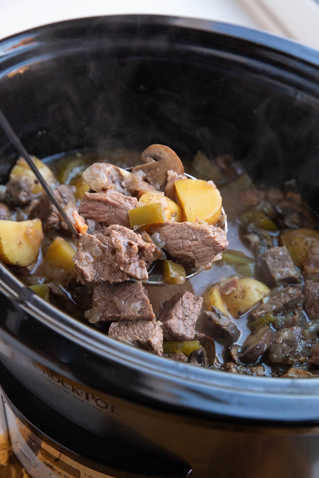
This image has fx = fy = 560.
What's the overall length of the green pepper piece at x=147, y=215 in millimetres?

20 mm

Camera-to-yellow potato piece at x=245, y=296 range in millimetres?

358 mm

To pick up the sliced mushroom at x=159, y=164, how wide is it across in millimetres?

30 mm

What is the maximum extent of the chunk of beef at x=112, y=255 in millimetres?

42 mm

